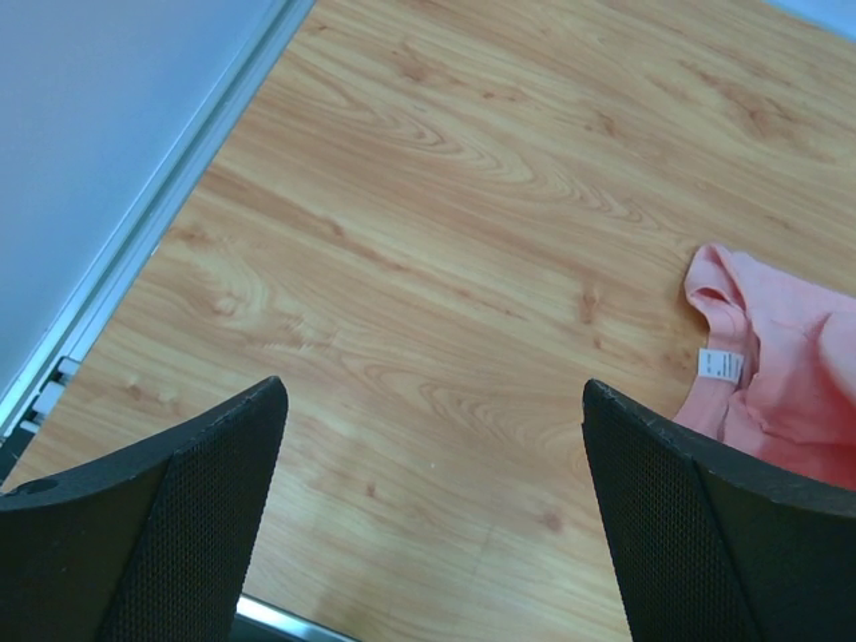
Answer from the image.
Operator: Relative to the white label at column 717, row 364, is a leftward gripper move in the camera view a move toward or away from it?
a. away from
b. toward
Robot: a. away from
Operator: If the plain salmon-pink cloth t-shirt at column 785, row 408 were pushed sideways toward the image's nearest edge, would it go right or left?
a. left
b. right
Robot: b. right
